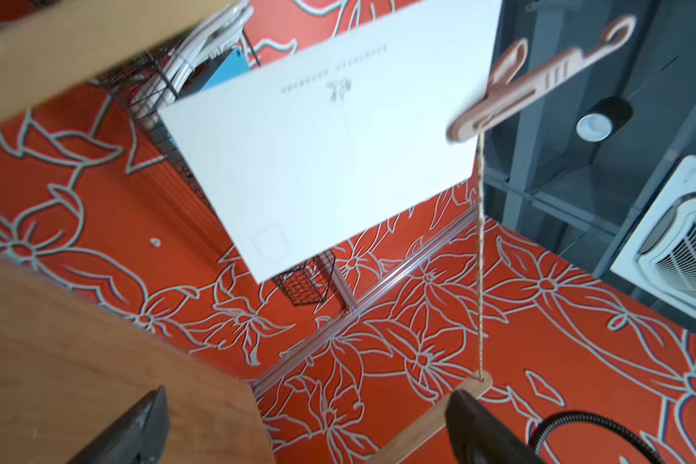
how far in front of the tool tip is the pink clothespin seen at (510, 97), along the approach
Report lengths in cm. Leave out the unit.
9.6
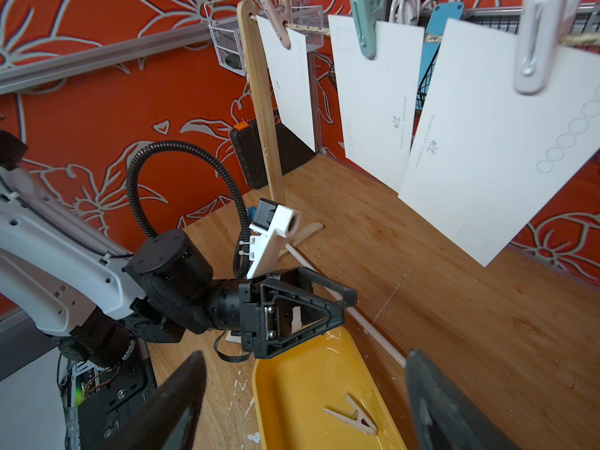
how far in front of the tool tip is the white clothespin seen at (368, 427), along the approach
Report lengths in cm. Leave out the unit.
13.9
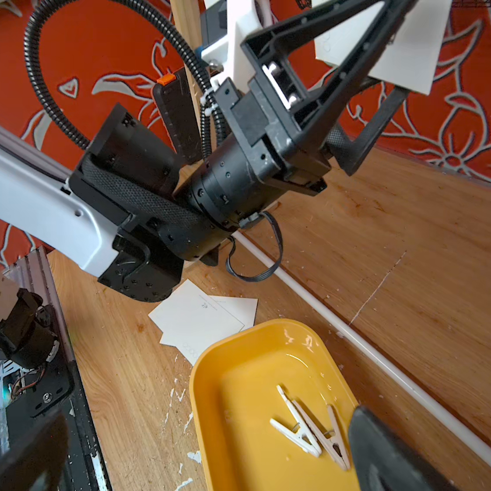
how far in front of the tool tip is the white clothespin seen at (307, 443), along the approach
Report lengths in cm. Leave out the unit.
14.5
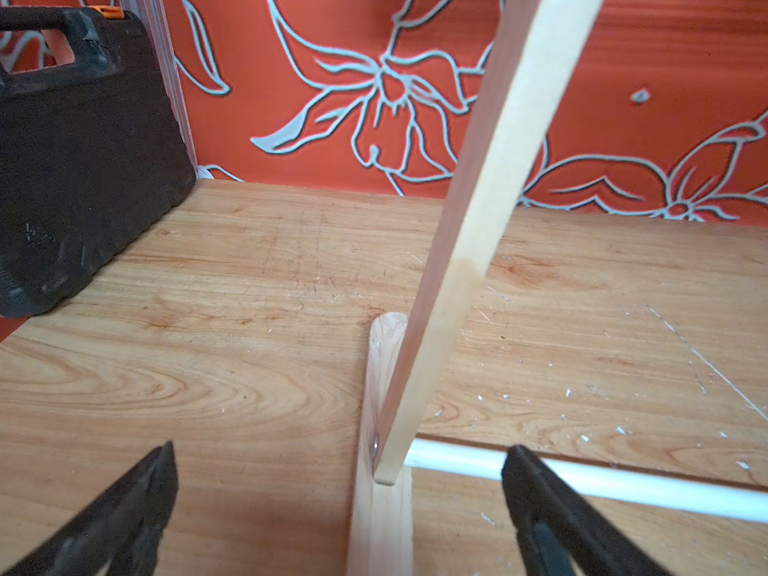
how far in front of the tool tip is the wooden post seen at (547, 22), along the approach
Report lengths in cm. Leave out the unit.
1.2
